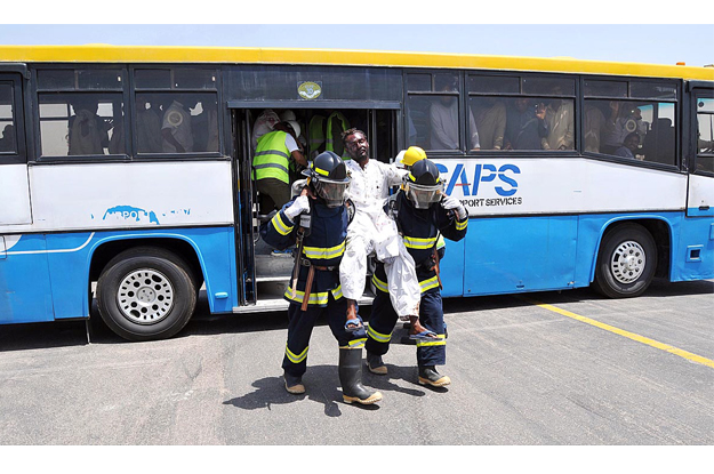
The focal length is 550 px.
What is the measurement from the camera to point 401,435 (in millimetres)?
3648

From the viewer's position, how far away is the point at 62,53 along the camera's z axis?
5.59m

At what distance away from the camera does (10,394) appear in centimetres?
452

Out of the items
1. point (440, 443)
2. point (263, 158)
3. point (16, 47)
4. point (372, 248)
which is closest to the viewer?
point (440, 443)

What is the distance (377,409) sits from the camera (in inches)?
162

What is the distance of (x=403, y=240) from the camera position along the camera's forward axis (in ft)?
14.7

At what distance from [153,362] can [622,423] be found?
406cm

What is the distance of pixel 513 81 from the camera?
681 centimetres

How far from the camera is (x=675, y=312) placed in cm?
681

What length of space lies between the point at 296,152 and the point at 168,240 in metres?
1.83

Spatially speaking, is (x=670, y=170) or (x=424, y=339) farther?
(x=670, y=170)

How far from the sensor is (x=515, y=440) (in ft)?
11.6

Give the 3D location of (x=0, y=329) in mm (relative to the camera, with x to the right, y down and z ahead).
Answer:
(-4352, 1130, 6715)

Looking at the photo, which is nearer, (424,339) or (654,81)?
(424,339)

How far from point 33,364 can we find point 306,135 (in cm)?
436

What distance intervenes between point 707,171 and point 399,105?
177 inches

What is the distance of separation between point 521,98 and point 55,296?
5824 millimetres

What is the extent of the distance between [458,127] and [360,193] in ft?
6.36

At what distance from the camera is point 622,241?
743 centimetres

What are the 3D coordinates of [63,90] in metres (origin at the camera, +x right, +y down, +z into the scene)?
(-3.01, -1.50, 5.63)

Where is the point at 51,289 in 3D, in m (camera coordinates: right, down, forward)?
(-3.18, 0.55, 5.73)

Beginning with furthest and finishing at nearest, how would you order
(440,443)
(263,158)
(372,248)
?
(263,158), (372,248), (440,443)
